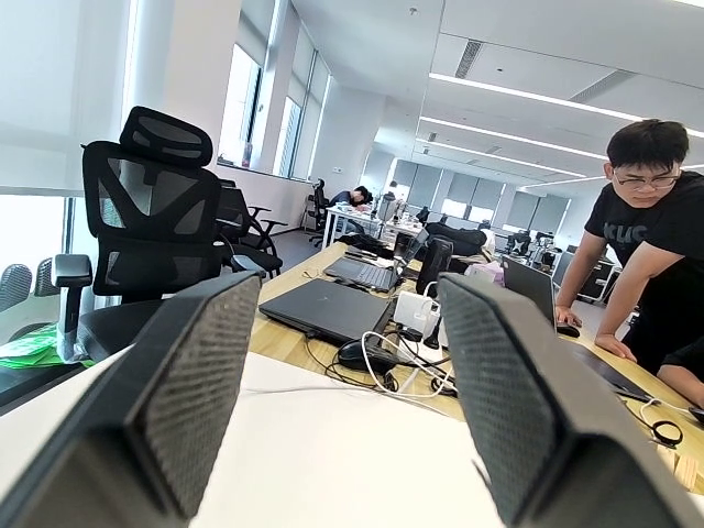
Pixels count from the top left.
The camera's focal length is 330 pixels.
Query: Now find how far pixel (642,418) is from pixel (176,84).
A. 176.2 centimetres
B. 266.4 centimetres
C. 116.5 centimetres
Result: A
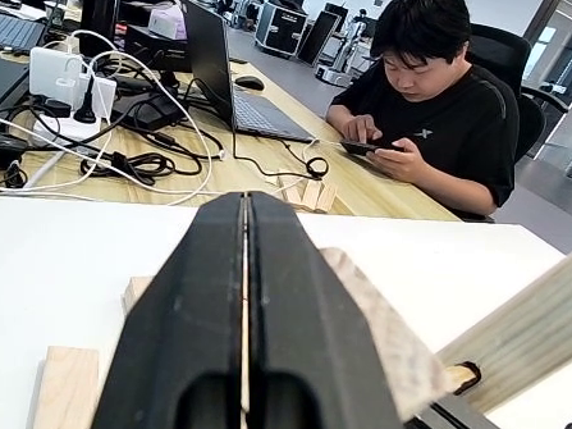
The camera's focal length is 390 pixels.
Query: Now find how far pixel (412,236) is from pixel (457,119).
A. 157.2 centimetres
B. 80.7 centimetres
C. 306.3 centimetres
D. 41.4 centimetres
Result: D
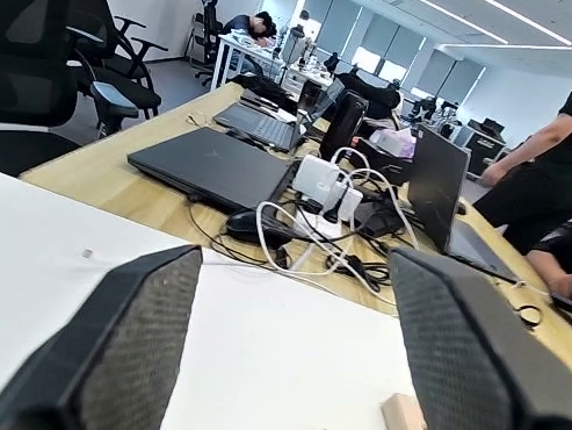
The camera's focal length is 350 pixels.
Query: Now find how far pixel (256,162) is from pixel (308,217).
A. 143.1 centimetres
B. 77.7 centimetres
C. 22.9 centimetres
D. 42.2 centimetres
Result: C
